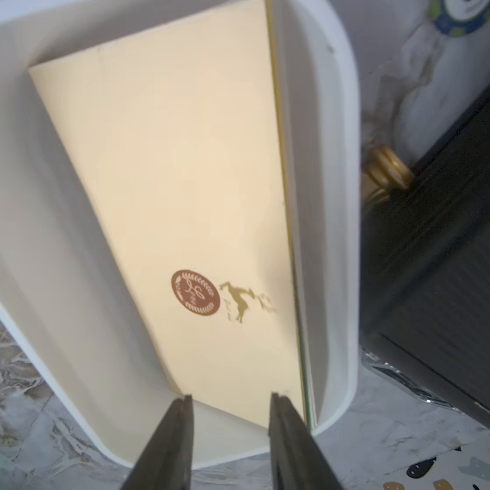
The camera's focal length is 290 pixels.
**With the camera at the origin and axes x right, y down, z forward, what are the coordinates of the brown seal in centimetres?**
(-1.9, 2.4, 15.9)

